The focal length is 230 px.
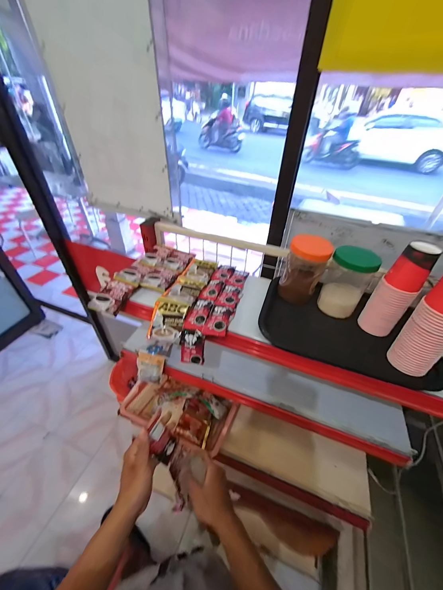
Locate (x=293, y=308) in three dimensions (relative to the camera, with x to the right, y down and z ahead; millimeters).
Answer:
(216, 41, 699)

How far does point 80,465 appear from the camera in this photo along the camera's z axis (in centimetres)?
132.5

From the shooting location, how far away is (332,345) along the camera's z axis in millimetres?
610

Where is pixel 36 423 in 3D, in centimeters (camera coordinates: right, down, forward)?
(-116.5, 81.0, 145.7)

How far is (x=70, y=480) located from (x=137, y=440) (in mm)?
1331

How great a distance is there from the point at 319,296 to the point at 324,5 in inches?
21.94

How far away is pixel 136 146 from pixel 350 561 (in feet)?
5.720

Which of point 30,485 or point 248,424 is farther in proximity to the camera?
point 30,485

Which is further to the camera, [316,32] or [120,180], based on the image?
[120,180]

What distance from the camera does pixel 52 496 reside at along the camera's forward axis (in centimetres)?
122.8

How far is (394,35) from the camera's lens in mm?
489

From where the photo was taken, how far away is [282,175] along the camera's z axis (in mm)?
589

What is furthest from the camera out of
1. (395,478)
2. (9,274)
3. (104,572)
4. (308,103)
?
(9,274)

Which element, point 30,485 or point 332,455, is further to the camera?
point 30,485

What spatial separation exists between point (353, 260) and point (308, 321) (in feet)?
0.697

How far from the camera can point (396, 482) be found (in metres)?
0.750

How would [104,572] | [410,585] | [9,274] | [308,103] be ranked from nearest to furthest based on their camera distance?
[104,572] < [308,103] < [410,585] < [9,274]

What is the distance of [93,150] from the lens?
747 mm

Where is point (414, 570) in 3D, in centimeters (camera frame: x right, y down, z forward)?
(52.3, 74.7, 62.9)

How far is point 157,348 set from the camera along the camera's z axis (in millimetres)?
746

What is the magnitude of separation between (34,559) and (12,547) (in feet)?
0.377

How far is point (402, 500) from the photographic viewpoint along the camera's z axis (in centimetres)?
71.6

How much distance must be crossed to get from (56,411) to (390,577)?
5.828ft
